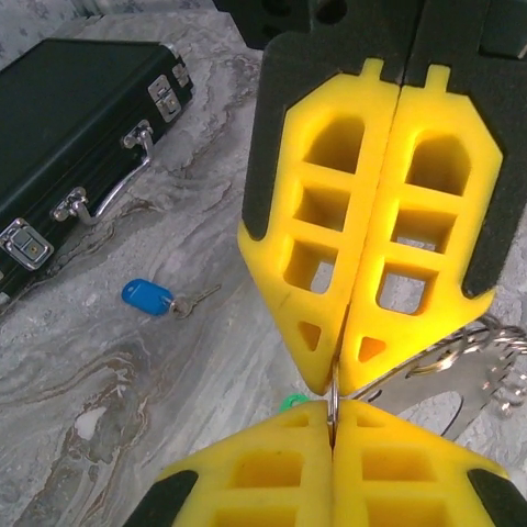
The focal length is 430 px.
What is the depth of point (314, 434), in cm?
7.5
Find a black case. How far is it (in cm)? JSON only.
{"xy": [66, 125], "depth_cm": 37.5}
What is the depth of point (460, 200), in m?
0.076
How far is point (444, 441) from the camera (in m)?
0.072
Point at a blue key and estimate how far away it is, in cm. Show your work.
Position in the image: (141, 293)
Opposite edges: (140, 310), (154, 283)
Size in the image = √((154 - 140)² + (310 - 283)²) = 30 px
Actual size ≈ 2.2 cm
Depth = focal length · actual size / size in the image = 430 · 2.2 / 30 = 31.5 cm
